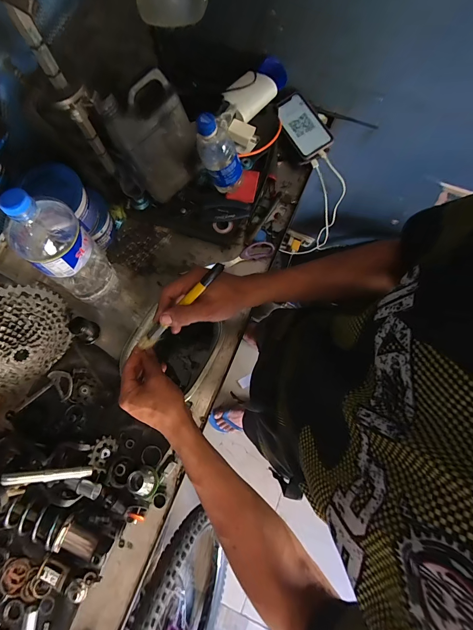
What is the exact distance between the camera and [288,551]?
0.375 metres

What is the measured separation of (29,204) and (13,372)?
0.313 meters

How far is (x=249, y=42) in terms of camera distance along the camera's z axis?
64.3cm

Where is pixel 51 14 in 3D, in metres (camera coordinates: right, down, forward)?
(-0.259, -0.421, 0.364)

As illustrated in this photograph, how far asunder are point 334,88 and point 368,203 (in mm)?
323

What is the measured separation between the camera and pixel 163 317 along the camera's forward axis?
1.284 ft

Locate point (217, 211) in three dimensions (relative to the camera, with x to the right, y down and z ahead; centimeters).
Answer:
(-4.3, -21.1, 59.4)

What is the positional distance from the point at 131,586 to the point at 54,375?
365 mm

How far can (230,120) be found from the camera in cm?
58.4

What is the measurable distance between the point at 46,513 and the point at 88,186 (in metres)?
0.559

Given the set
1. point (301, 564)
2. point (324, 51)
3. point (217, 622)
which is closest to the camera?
point (301, 564)

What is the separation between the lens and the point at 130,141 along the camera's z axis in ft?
1.524

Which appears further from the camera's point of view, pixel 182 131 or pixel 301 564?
pixel 182 131

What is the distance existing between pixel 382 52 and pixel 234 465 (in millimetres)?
1449

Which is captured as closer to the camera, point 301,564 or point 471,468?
point 471,468

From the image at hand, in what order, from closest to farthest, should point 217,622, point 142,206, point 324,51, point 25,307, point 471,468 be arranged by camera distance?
point 471,468 → point 25,307 → point 142,206 → point 324,51 → point 217,622

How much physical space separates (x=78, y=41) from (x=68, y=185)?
8.69 inches

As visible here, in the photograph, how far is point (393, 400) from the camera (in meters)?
0.261

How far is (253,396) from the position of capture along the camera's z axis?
0.579 metres

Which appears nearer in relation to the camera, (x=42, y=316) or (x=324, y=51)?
(x=42, y=316)

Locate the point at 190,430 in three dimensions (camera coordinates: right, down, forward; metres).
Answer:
(-0.063, 0.146, 0.400)

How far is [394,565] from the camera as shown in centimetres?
22.2

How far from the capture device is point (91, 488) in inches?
19.03
